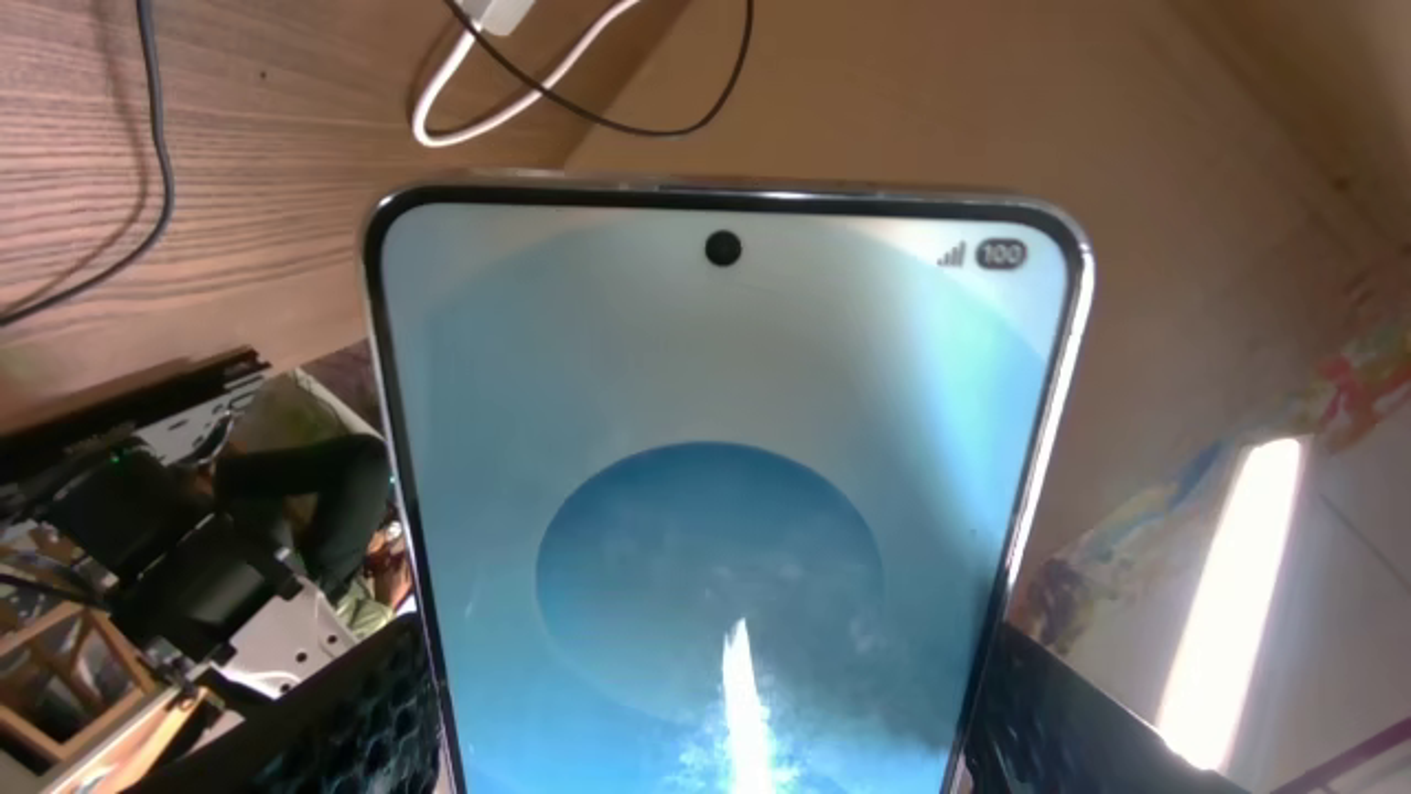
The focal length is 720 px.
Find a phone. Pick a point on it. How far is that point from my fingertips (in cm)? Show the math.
Where the fingertips would meet: at (699, 652), depth ≈ 9.5 cm
Phone: at (728, 378), depth ≈ 7.5 cm
Forward = object depth - fingertip depth = 7.5 - 9.5 = -2.0 cm
Right of the fingertips ≈ 0.3 cm
Down from the fingertips ≈ -3.6 cm
Total distance = √(forward² + right² + down²) = √((-2.0)² + 0.3² + (-3.6)²) = 4.1 cm
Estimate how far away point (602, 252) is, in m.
0.070
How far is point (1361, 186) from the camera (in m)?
0.708
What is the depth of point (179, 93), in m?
0.310
